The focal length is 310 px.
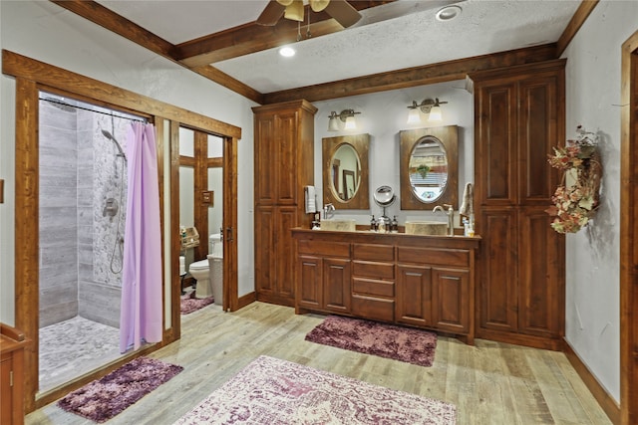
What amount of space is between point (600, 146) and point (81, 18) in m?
3.72

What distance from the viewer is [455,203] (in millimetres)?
3439

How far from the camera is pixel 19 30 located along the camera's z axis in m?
1.89

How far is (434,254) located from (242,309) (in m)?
2.38

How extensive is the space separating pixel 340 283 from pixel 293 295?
75cm

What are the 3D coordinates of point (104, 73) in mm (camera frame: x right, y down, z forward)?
(-1658, -1077, 2367)

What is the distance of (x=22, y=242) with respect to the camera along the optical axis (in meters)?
1.91

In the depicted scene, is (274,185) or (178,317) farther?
(274,185)

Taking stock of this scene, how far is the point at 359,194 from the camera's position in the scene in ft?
12.9

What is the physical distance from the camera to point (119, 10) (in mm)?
2342

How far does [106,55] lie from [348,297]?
10.2 feet

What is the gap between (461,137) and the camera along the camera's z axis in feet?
11.3

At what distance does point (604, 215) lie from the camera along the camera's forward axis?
6.53ft

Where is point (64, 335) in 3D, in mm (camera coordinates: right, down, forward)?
(-2537, 1231, 3055)

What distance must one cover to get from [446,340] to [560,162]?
1.85 metres

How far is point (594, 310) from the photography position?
2.15 meters

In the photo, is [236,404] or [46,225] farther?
[46,225]

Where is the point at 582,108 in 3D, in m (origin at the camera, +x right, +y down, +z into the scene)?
(2.02, -0.79, 2.35)

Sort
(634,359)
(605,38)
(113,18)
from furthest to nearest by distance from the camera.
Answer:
(113,18), (605,38), (634,359)

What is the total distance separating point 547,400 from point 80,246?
15.2 feet

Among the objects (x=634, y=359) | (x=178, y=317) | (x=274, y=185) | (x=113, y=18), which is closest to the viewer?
(x=634, y=359)

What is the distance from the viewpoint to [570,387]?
2199 millimetres

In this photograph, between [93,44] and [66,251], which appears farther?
[66,251]
